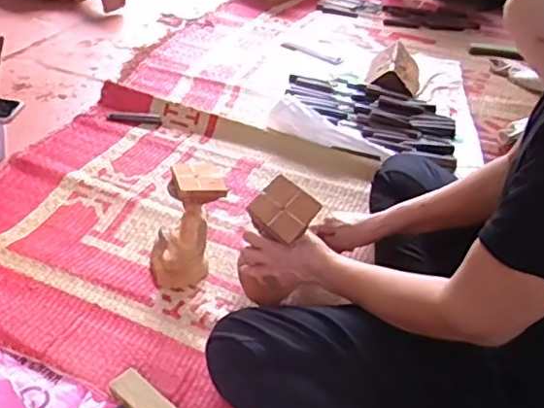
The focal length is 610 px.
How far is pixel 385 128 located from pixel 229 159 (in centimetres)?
37.7

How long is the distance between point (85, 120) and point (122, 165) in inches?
7.26

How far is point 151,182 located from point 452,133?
2.273 ft

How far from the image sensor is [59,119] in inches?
52.08

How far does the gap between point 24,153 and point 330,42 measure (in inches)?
37.20

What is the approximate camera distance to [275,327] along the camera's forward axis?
28.37 inches

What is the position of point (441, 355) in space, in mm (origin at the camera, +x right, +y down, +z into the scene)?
(196, 175, 711)

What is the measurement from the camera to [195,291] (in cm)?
93.3

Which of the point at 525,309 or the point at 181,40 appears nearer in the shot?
the point at 525,309

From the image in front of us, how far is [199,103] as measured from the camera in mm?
1413

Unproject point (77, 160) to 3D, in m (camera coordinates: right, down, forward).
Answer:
(-0.384, -0.085, 1.202)

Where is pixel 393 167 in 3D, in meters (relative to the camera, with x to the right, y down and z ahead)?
(0.208, -0.062, 1.060)

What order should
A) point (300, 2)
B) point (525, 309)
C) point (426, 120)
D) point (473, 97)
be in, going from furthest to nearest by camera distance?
point (300, 2) → point (473, 97) → point (426, 120) → point (525, 309)

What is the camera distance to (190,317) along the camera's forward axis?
879mm

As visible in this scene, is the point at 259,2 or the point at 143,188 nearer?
the point at 143,188

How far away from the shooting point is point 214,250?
40.06 inches

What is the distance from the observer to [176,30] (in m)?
1.768

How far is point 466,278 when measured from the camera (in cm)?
60.5

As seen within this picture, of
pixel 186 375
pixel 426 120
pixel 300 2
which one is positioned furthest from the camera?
pixel 300 2

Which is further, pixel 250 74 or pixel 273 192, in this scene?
pixel 250 74

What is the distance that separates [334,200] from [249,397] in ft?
1.817

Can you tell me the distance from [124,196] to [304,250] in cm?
43.4

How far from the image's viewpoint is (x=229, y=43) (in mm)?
1730
